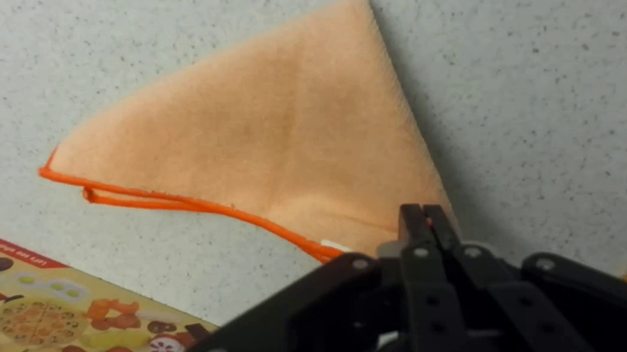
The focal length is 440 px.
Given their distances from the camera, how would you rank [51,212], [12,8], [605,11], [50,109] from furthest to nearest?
[51,212] → [50,109] → [12,8] → [605,11]

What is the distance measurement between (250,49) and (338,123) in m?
0.06

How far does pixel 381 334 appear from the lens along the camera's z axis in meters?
0.12

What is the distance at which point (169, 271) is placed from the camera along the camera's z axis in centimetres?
30.7

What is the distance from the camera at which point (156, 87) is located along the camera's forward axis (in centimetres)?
23.4

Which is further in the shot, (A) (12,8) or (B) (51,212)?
(B) (51,212)

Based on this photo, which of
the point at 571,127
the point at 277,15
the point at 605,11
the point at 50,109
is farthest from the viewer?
the point at 50,109

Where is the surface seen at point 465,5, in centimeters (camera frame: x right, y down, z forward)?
(6.7, -7.5, 18.9)

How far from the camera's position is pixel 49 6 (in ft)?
0.83

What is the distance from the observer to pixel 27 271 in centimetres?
32.0

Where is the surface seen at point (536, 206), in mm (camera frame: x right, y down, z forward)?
(112, 15, 214)

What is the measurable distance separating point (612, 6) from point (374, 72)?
0.330 ft

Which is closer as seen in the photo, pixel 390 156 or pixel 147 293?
pixel 390 156

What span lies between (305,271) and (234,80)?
124 millimetres

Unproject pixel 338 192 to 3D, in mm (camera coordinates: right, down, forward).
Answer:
(13, 8, 223)

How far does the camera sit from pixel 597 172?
0.20 m

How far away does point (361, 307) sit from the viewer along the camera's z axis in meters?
0.12

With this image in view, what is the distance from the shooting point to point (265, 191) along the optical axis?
0.24m

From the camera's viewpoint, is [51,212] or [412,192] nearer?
[412,192]

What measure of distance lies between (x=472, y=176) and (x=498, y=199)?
0.061 ft

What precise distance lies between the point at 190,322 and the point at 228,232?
0.08 metres

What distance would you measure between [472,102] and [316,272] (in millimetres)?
130

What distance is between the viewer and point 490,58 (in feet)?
0.64
